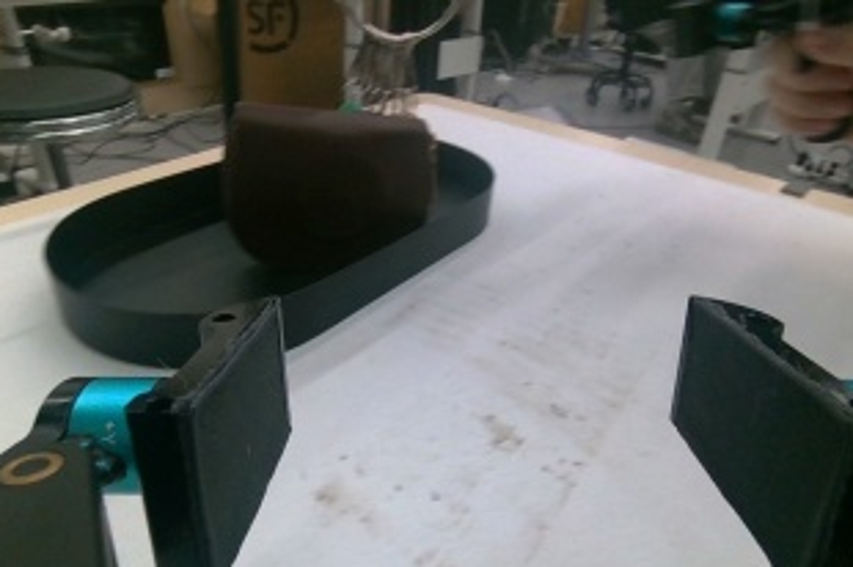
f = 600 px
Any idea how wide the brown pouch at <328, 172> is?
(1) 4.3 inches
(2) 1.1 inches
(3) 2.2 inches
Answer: (1) 4.3 inches
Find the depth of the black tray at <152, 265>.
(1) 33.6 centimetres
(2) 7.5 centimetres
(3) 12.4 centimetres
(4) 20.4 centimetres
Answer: (1) 33.6 centimetres
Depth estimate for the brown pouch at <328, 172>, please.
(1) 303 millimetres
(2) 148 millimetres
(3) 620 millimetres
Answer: (1) 303 millimetres
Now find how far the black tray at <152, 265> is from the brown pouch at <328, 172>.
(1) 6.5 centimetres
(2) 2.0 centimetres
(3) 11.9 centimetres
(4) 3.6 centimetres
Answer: (3) 11.9 centimetres
